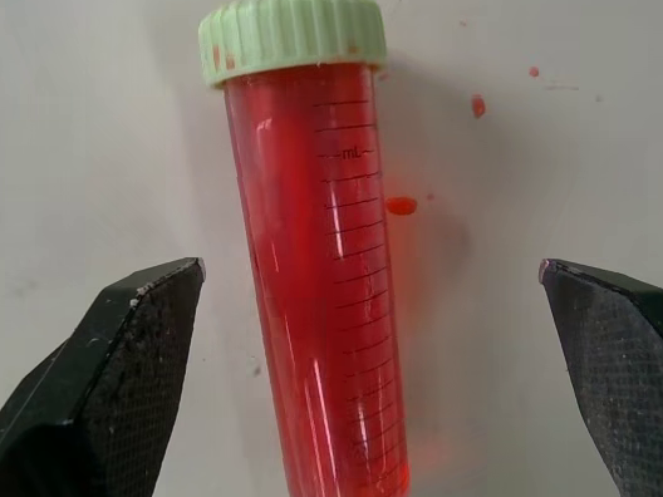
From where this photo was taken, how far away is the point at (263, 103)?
Roughly 9.6 cm from the viewpoint.
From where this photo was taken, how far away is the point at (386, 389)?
Roughly 11.3 cm from the viewpoint.
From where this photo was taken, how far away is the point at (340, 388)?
Roughly 10.8 cm from the viewpoint.
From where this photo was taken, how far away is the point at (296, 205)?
Roughly 9.9 cm from the viewpoint.
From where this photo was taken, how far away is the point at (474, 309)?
Roughly 13.2 cm from the viewpoint.
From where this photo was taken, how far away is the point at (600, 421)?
Roughly 8.1 cm from the viewpoint.
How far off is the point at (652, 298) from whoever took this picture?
Around 7.3 cm.
